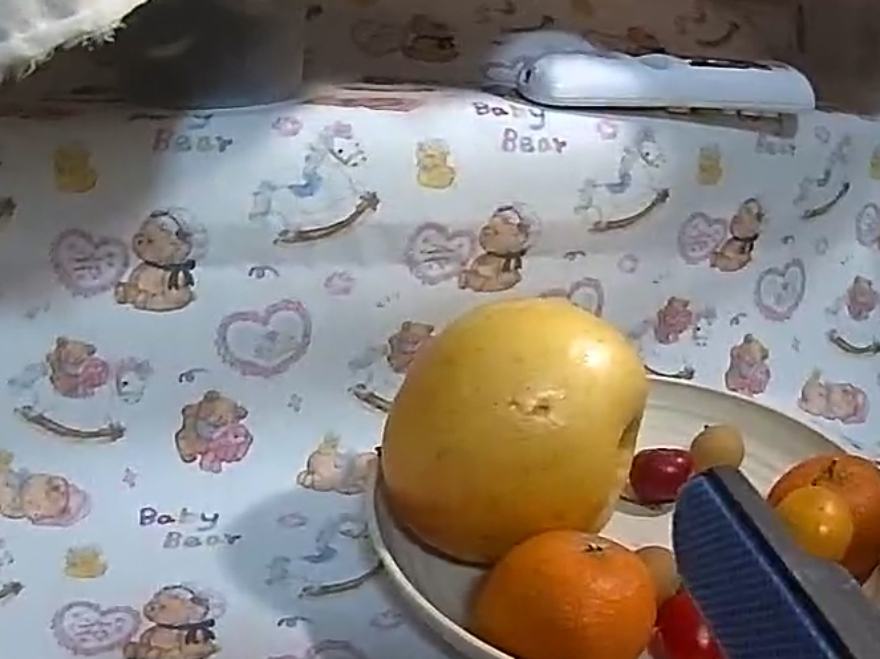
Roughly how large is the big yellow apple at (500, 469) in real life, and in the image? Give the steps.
Actual size: about 8.7 cm
Endpoints: (473, 563), (551, 297)
Apparent size = sqrt((551 - 473)^2 + (563 - 297)^2) = 277 px
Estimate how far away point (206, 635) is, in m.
0.232
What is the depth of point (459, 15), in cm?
42.5
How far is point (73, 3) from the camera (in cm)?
18.8
